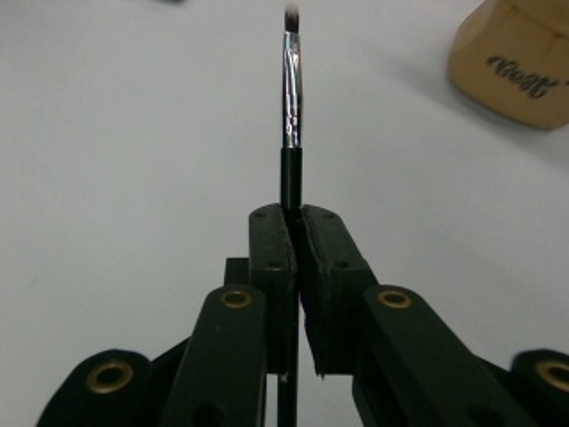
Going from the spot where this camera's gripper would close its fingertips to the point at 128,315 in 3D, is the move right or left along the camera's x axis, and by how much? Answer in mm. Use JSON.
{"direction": "left", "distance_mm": 78}

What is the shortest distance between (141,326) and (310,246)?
0.131m

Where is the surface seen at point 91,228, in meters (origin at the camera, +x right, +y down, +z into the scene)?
(-0.106, 0.008, 0.204)

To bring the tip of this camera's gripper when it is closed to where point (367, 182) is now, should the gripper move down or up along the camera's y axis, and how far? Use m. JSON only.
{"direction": "up", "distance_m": 0.023}

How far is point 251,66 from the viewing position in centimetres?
25.0

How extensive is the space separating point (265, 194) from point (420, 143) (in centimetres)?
9.4

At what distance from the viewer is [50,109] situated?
0.779ft

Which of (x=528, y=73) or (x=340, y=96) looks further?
(x=340, y=96)

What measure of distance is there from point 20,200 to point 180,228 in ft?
0.319

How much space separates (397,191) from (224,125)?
0.350ft

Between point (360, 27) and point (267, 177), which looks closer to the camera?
point (267, 177)

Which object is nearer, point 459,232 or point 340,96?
point 459,232

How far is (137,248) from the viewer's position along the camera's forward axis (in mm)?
200

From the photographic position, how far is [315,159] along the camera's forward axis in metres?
0.222

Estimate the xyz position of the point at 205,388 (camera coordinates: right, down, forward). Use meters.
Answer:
(-0.011, 0.023, 0.051)

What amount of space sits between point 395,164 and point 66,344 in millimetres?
195

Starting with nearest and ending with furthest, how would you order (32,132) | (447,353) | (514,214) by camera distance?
1. (447,353)
2. (514,214)
3. (32,132)

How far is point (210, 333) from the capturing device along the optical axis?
0.203 feet

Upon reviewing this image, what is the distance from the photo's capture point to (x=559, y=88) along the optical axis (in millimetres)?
198

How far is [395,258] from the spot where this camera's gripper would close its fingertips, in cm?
10.3

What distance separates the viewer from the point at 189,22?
0.877 feet

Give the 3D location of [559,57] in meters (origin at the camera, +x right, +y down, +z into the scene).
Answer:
(0.126, -0.072, 0.187)

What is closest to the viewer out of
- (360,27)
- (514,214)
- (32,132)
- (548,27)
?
(548,27)

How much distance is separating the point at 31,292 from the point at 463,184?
0.235m

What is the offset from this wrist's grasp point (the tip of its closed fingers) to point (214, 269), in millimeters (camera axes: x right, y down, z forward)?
(-37, 22, 83)

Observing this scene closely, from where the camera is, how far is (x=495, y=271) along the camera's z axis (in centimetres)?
19.6

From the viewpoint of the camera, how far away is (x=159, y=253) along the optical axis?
19.9 centimetres
